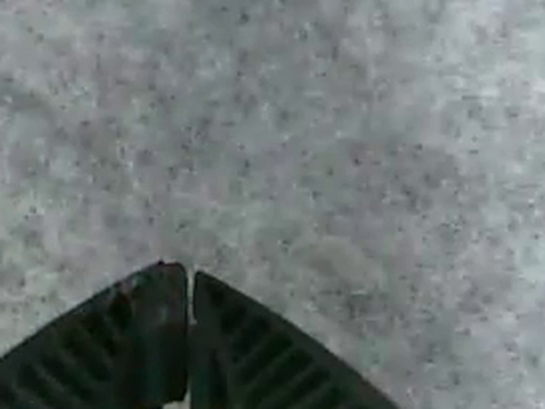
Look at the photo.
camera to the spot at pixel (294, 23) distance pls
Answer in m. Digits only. 0.139
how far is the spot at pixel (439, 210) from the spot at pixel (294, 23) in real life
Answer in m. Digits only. 0.036
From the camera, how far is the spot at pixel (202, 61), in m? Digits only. 0.141
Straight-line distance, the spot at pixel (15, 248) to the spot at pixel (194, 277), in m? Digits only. 0.029
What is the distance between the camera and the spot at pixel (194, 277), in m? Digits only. 0.139
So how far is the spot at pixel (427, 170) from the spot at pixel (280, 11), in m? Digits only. 0.033
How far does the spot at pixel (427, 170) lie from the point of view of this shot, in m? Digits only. 0.136
